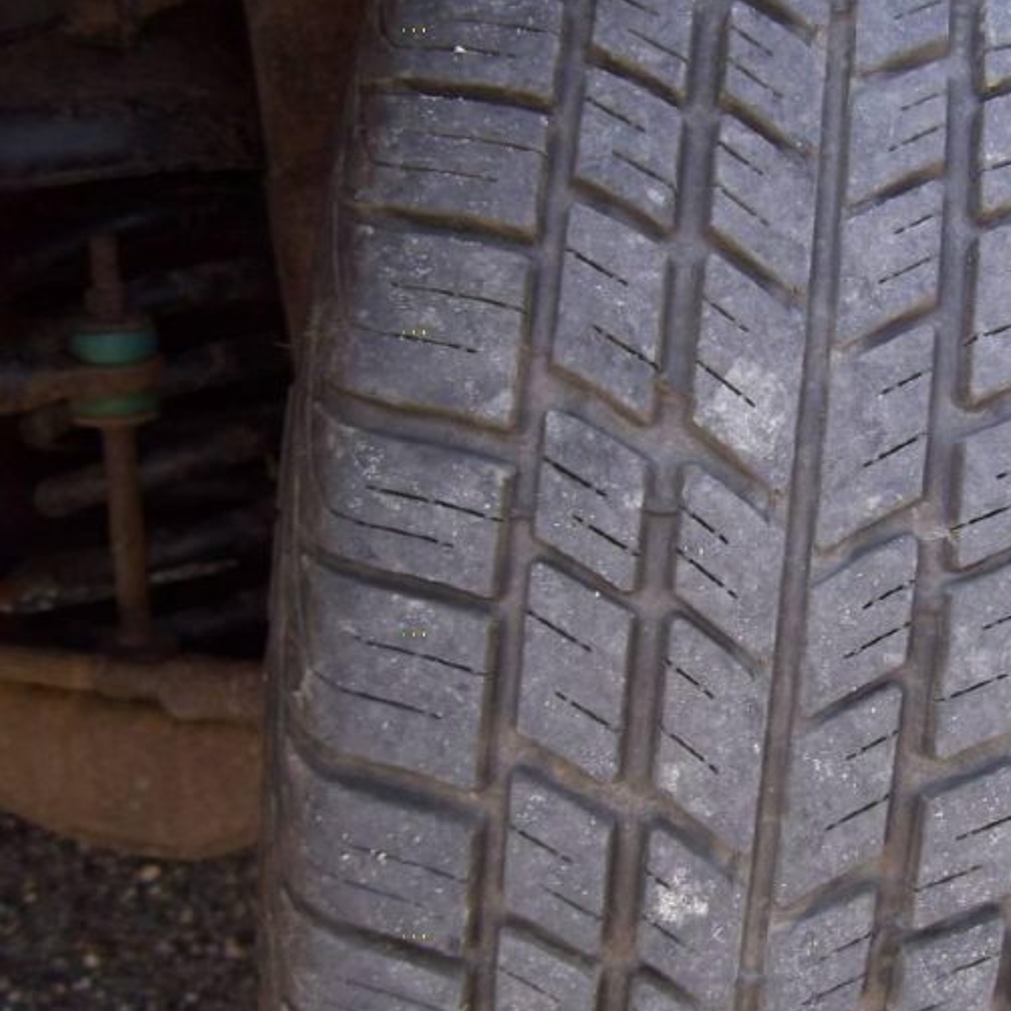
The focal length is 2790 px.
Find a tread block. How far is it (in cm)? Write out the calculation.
Position in the image: (748, 371)
Opposite edges: (719, 256), (772, 488)
Apparent span = √((772 - 719)² + (488 - 256)²) = 238 px
Actual span ≈ 5.3 cm
Distance = focal length × actual span / apparent span = 2790 × 5.3 / 238 = 62.1 cm
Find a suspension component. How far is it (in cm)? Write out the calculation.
Position in the image: (119, 431)
Opposite edges: (103, 234), (135, 649)
Apparent span = √((135 - 103)² + (649 - 234)²) = 416 px
Actual span ≈ 11.7 cm
Distance = focal length × actual span / apparent span = 2790 × 11.7 / 416 = 78.5 cm
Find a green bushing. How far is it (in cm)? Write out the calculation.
Position in the image: (113, 357)
Opposite edges: (113, 323), (113, 417)
Apparent span = 417 - 323 = 94 px
Actual span ≈ 2.6 cm
Distance = focal length × actual span / apparent span = 2790 × 2.6 / 94 = 77.2 cm
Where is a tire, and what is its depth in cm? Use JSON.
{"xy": [772, 538], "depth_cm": 63.1}
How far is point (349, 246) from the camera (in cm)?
63.7
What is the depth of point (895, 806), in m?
0.650
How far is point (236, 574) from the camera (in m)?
0.913
